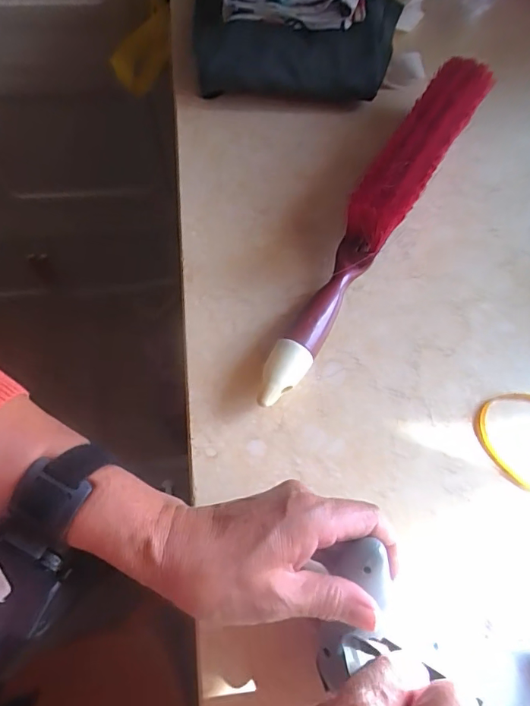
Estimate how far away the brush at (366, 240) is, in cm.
39.3
